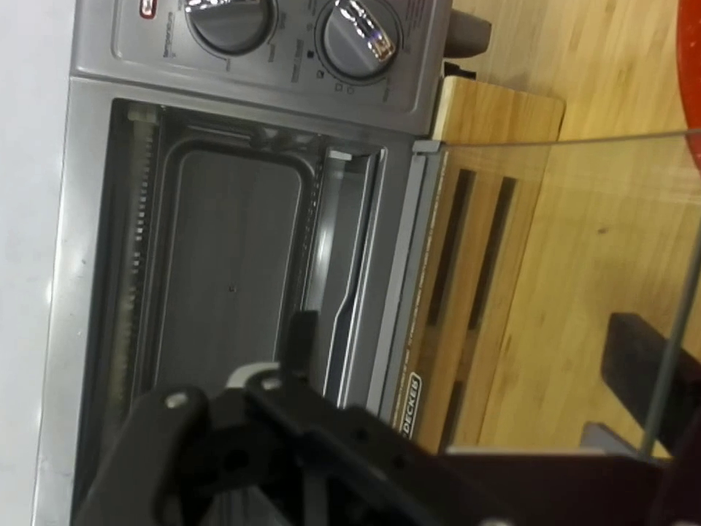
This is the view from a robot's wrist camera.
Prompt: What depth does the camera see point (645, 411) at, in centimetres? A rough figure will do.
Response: About 14 cm.

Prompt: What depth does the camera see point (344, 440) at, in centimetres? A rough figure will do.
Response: About 9 cm.

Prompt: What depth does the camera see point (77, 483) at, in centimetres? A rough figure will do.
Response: About 32 cm.

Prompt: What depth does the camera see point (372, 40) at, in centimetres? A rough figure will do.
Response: About 26 cm.

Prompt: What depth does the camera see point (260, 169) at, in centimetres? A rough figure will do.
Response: About 50 cm.

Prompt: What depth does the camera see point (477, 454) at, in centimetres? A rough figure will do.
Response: About 9 cm.

